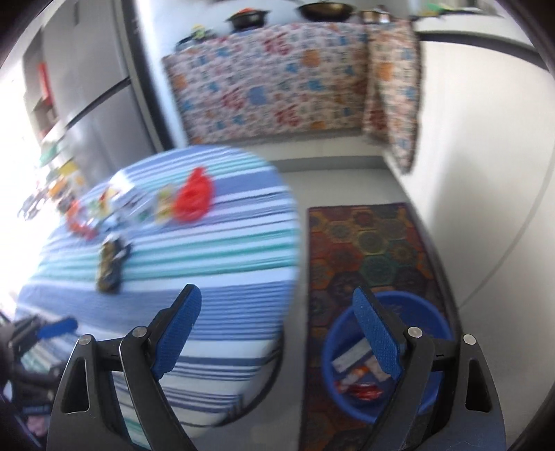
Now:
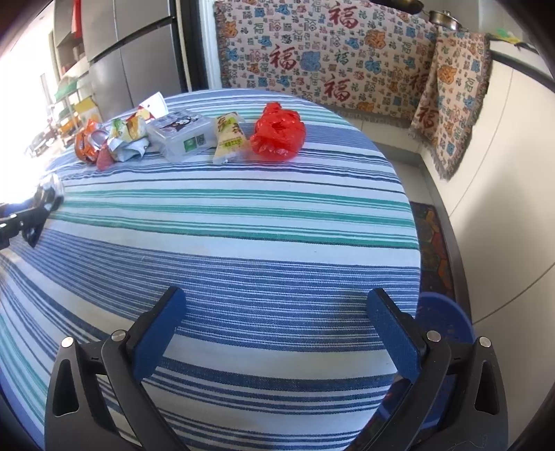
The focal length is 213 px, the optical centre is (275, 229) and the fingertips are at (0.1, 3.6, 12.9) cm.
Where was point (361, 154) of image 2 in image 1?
[262, 194]
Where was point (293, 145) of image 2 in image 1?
[202, 206]
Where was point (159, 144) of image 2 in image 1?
[123, 218]
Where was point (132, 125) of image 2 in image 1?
[104, 205]
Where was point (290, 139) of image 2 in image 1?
[198, 202]
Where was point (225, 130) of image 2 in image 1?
[161, 203]
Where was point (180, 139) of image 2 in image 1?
[136, 214]
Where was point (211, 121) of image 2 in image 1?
[153, 196]
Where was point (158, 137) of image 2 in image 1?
[123, 213]
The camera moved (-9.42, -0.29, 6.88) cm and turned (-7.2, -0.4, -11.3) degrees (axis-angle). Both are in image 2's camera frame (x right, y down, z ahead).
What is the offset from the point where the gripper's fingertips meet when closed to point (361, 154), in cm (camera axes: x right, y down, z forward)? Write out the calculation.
Same point in image 1: (262, 194)
Lens distortion: too large to triangulate
Depth ≈ 20.5 cm
Right of the camera ≈ 9.2 cm
Down from the camera ≈ -8.0 cm
From the fingertips = (right, down, depth) − fingertips = (9.2, -8.0, 20.5) − (0.1, 3.6, 12.9) = (9.1, -11.6, 7.6) cm
Between the fingers? no
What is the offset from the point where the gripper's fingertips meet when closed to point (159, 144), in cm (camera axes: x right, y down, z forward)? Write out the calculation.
Same point in image 1: (123, 218)
Lens distortion: too large to triangulate
Depth ≈ 19.0 cm
Right of the camera ≈ -12.4 cm
Down from the camera ≈ -9.1 cm
From the fingertips = (right, down, depth) − fingertips = (-12.4, -9.1, 19.0) − (0.1, 3.6, 12.9) = (-12.5, -12.7, 6.1) cm
Between the fingers? no
